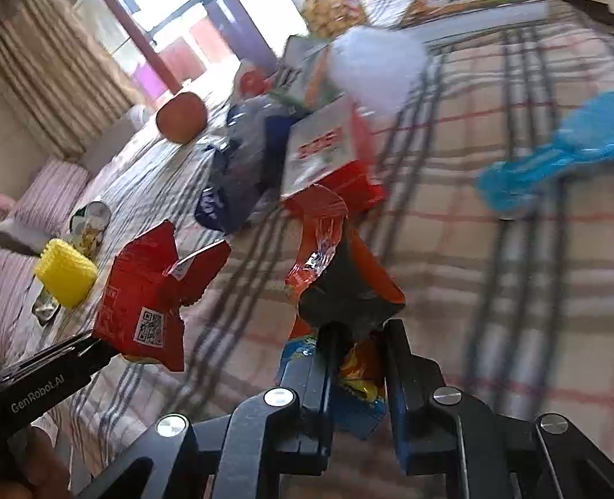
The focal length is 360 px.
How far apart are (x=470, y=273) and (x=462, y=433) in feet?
0.270

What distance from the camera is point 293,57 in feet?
0.689

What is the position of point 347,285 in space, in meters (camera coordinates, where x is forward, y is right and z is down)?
(0.100, 0.011, 0.010)

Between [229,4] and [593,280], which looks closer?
[593,280]

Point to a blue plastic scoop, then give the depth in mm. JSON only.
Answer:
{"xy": [575, 153], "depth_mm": 118}

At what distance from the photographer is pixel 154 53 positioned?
7.225 feet

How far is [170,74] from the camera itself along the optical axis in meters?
2.342

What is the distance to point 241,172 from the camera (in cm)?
23.5

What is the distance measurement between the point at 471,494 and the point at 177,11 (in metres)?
4.219

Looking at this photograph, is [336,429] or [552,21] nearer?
[336,429]

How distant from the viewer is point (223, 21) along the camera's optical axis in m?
0.472

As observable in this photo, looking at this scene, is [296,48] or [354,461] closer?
[354,461]

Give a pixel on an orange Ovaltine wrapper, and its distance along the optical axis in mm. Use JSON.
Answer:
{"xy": [345, 274], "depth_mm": 99}

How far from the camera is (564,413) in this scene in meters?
0.078

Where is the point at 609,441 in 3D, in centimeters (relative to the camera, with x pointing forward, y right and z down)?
(6.3, 8.5, 5.8)

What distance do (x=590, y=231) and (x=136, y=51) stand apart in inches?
123.23

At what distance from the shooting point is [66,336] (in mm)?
347

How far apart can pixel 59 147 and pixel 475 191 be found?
305.1 cm

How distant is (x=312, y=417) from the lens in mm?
74
